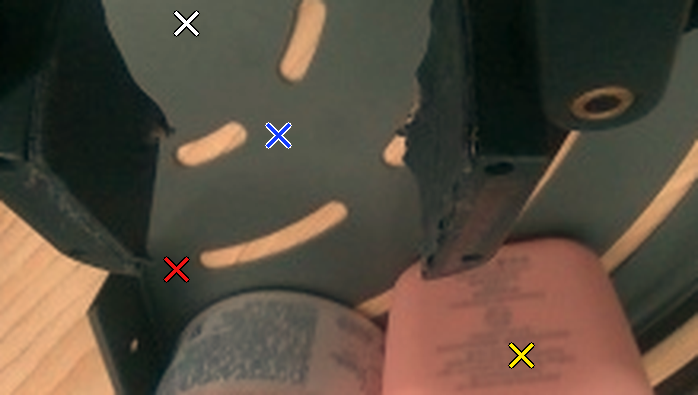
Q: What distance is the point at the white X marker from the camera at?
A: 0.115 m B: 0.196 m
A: B
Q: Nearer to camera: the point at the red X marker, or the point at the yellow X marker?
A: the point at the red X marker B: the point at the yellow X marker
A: B
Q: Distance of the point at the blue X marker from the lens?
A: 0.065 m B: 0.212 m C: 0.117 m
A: B
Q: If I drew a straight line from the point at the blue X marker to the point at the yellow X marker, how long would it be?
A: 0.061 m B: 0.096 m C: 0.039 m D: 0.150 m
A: B
